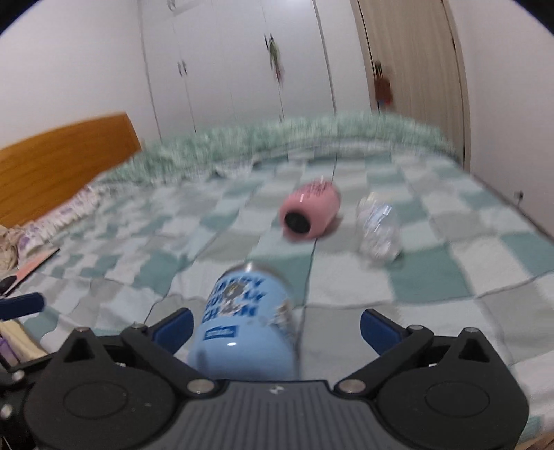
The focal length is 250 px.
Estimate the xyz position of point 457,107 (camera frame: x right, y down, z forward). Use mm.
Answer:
(1549, -1229, 1554)

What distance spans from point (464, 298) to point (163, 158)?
4.522 ft

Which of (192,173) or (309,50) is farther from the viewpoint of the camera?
(309,50)

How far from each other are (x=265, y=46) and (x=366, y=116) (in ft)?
4.762

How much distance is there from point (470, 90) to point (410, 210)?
214.4cm

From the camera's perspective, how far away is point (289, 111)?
77.56 inches

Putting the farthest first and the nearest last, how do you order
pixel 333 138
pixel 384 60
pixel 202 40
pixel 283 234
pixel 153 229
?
1. pixel 202 40
2. pixel 384 60
3. pixel 333 138
4. pixel 153 229
5. pixel 283 234

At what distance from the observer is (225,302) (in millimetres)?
195

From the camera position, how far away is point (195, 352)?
161 millimetres

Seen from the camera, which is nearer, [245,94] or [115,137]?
[115,137]

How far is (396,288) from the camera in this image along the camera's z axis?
0.906ft

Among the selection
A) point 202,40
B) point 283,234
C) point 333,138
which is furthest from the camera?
point 202,40

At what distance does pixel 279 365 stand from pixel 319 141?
3.031 ft

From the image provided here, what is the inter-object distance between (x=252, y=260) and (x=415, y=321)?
0.822 ft

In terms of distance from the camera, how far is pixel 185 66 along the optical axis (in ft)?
6.192

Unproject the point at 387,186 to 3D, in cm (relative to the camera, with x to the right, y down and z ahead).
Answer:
(27.0, -15.8, 58.3)

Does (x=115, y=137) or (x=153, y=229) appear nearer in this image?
(x=153, y=229)

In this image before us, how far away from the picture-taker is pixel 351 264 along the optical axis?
33.4cm

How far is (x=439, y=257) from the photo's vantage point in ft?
0.994

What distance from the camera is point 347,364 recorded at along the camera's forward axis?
0.676ft

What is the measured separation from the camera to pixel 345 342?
0.745 ft

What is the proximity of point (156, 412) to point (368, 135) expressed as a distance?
1032 mm

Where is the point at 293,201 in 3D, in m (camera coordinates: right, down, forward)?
(0.025, -0.078, 0.408)
